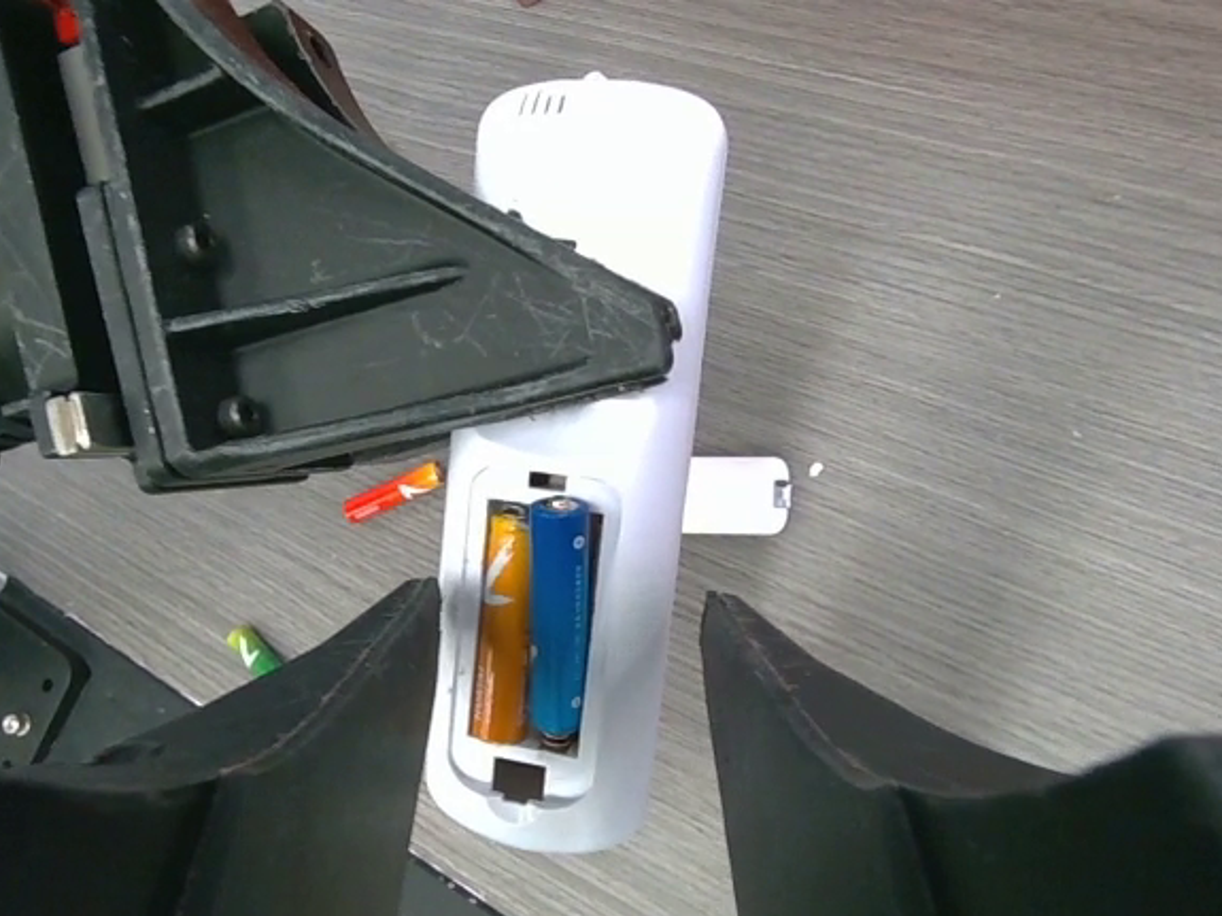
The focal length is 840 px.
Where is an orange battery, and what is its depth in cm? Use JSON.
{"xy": [502, 638], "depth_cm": 14.7}
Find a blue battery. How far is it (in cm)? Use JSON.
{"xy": [559, 519], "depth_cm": 13.9}
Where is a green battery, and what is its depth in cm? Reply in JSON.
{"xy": [251, 649], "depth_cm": 33.2}
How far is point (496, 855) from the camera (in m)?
0.298
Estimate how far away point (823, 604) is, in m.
0.279
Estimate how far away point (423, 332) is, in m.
0.137
